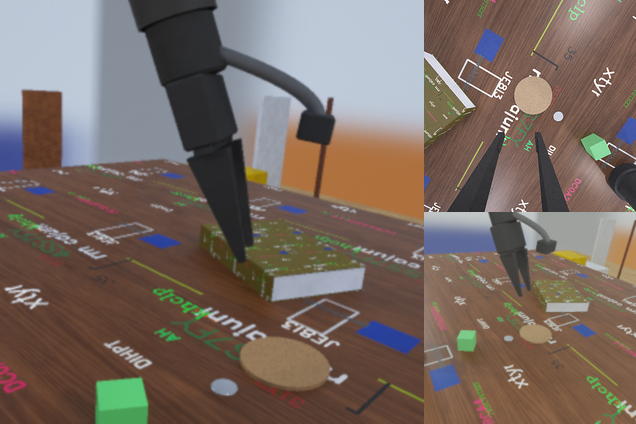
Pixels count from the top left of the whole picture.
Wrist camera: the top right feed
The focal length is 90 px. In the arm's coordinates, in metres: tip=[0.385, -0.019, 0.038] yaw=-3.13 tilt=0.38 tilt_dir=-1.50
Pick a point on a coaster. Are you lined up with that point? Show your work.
Coaster: pixel (533, 95)
Going straight down, the gripper lands at: (524, 117)
Gap right in the image ≈ 0.021 m
Gap up in the image ≈ 0.053 m
Image right, in the arm's axes = (cos(yaw), sin(yaw)) = (cos(-3.13), sin(-3.13)) = (-1.000, -0.012)
Image up, in the arm's axes = (-sin(yaw), cos(yaw)) = (0.012, -1.000)
Move = gap right × image right + gap up × image up = 0.021 × (-1.000, -0.012) + 0.053 × (0.012, -1.000) = (-0.020, -0.053) m
Target = tip + move = (0.385, -0.019) + (-0.020, -0.053) = (0.365, -0.072) m
Length of the move = √((-0.020)² + (-0.053)²) = 0.057 m
Lined up (within 0.02 m)? 0.057 ≥ 0.02, so no
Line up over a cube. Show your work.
Cube: pixel (595, 146)
Going straight down, the gripper lands at: (524, 117)
Gap right in the image ≈ 0.151 m
Gap up in the image ≈ -0.054 m
Image right, in the arm's axes = (cos(yaw), sin(yaw)) = (cos(-3.13), sin(-3.13)) = (-1.000, -0.012)
Image up, in the arm's axes = (-sin(yaw), cos(yaw)) = (0.012, -1.000)
Move = gap right × image right + gap up × image up = 0.151 × (-1.000, -0.012) + (-0.054) × (0.012, -1.000) = (-0.152, 0.052) m
Target = tip + move = (0.385, -0.019) + (-0.152, 0.052) = (0.233, 0.033) m
Length of the move = √((-0.152)² + 0.052²) = 0.161 m
Already lined up (within 0.02 m)? 0.161 ≥ 0.02, so no
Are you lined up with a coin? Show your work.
Coin: pixel (558, 116)
Going straight down, the gripper lands at: (524, 117)
Gap right in the image ≈ 0.081 m
Gap up in the image ≈ 0.003 m
Image right, in the arm's axes = (cos(yaw), sin(yaw)) = (cos(-3.13), sin(-3.13)) = (-1.000, -0.012)
Image up, in the arm's axes = (-sin(yaw), cos(yaw)) = (0.012, -1.000)
Move = gap right × image right + gap up × image up = 0.081 × (-1.000, -0.012) + 0.003 × (0.012, -1.000) = (-0.081, -0.004) m
Target = tip + move = (0.385, -0.019) + (-0.081, -0.004) = (0.304, -0.023) m
Length of the move = √((-0.081)² + (-0.004)²) = 0.081 m
Lined up (within 0.02 m)? 0.081 ≥ 0.02, so no
